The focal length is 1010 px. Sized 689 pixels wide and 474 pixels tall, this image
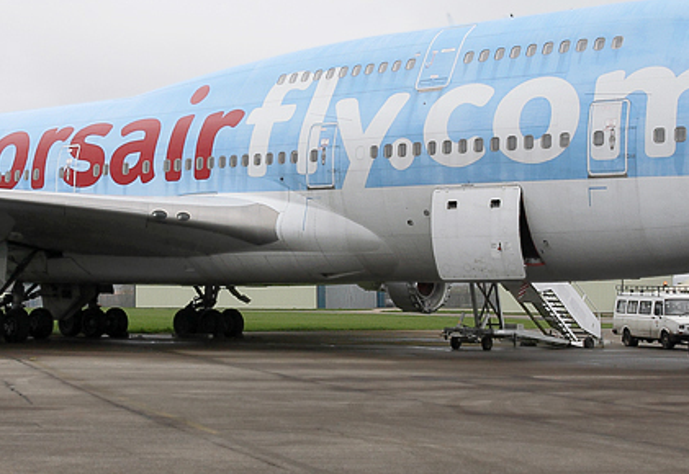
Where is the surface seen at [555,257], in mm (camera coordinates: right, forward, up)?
(3406, 17101, -331)

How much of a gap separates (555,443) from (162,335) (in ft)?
62.8

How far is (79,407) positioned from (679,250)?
1012 cm

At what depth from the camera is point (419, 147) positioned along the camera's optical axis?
57.8ft

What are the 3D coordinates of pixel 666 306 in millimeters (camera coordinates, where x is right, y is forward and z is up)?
(8794, 29206, -1911)

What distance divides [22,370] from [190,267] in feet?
23.4

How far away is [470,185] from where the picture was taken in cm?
1709

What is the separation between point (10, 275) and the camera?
21.2 meters

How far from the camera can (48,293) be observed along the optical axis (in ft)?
78.4

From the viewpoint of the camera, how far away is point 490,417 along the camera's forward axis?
31.4ft

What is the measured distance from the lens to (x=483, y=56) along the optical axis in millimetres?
17713

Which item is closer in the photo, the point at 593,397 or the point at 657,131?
the point at 593,397

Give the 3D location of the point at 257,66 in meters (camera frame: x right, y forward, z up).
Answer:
(-1.82, 20.92, 3.55)

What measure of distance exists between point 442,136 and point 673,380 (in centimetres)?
548

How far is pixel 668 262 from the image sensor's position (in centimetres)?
1646

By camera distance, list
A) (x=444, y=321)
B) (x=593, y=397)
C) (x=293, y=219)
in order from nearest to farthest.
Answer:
(x=593, y=397) < (x=293, y=219) < (x=444, y=321)

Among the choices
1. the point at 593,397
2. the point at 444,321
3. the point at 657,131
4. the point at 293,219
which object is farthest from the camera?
the point at 444,321

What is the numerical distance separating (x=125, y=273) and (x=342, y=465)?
50.2 ft

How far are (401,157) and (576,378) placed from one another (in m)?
5.18

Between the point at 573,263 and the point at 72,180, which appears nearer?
the point at 573,263

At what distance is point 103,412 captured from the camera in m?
9.17

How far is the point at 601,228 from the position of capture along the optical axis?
16.3 m

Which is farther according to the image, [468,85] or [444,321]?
[444,321]
